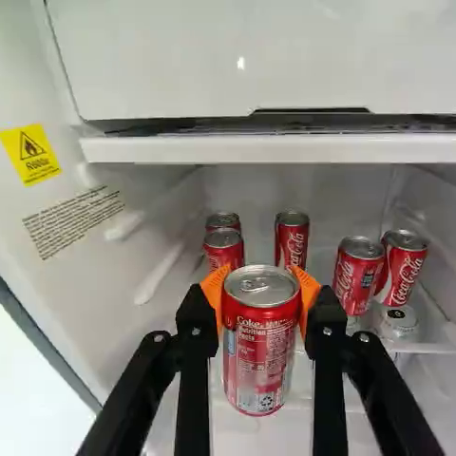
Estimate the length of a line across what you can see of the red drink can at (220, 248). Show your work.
Actual size ≈ 5.5 cm
Endpoints: (204, 250), (243, 247)
Size in the image = √((243 - 204)² + (250 - 247)²) = 39 px
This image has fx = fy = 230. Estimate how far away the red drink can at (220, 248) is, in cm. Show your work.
Depth = focal length × actual size / size in the image = 230 × 5.5 / 39 = 32.4 cm
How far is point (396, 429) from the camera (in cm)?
8.2
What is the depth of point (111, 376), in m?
0.221
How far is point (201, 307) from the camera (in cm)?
13.9
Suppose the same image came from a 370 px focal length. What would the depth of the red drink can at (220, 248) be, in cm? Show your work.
Depth = focal length × actual size / size in the image = 370 × 5.5 / 39 = 52.2 cm
